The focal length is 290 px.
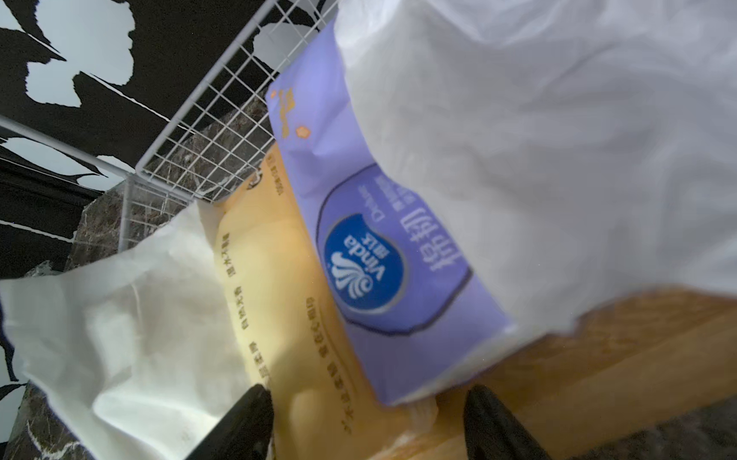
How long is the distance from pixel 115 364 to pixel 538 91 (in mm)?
156

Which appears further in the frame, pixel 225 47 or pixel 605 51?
pixel 225 47

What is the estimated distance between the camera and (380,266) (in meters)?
0.074

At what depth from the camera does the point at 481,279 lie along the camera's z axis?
0.204 feet

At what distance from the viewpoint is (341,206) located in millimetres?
85

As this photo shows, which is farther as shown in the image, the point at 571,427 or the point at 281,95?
the point at 281,95

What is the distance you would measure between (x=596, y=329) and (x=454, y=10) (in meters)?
0.104

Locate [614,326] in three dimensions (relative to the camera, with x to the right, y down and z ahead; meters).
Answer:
(0.083, 0.030, 0.098)

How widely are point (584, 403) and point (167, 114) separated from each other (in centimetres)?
45.4

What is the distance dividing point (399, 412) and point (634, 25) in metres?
0.098

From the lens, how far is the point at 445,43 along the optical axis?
0.235 ft

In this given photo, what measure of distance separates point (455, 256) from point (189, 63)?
1.154 feet

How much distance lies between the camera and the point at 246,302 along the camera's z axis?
0.354 feet

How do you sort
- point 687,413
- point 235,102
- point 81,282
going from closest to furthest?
1. point 687,413
2. point 81,282
3. point 235,102

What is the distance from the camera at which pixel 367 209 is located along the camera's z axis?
0.079 meters

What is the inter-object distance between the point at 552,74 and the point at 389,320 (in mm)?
63

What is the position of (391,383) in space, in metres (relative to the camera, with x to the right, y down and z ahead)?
(0.006, 0.036, 0.072)

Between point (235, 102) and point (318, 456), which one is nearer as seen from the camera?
point (318, 456)

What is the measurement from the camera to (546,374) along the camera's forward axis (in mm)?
103

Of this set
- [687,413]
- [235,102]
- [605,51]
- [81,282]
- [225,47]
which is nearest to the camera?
[605,51]

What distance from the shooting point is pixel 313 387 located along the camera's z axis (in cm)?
8.5

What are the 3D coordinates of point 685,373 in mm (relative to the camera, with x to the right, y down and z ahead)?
(95, 40, 87)

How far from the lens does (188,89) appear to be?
1.064ft
